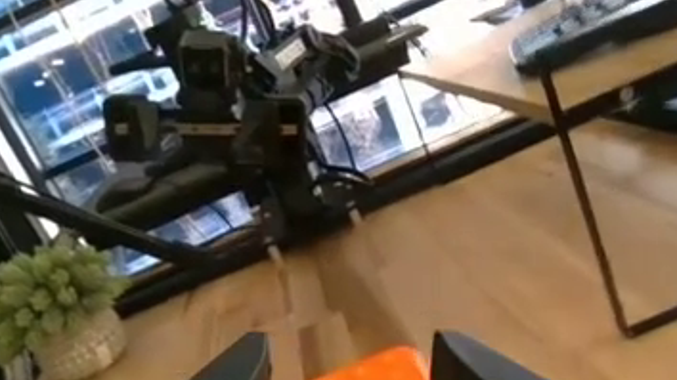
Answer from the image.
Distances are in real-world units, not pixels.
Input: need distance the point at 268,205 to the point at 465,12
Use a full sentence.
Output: The point at 268,205 and the point at 465,12 are 301.9 centimetres apart.
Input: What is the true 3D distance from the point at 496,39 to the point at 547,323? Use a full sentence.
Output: The straight-line distance between the point at 496,39 and the point at 547,323 is 31.2 centimetres.
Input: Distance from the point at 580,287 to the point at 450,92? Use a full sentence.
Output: The Euclidean distance from the point at 450,92 to the point at 580,287 measures 19.5 centimetres.
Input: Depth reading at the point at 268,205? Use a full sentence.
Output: The z-distance from the camera to the point at 268,205 is 76.0 centimetres.
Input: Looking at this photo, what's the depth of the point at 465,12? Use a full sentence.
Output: The picture puts the point at 465,12 at a depth of 351.3 centimetres.
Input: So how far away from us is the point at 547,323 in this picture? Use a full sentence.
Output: Looking through the camera, the point at 547,323 is about 41.3 centimetres away.
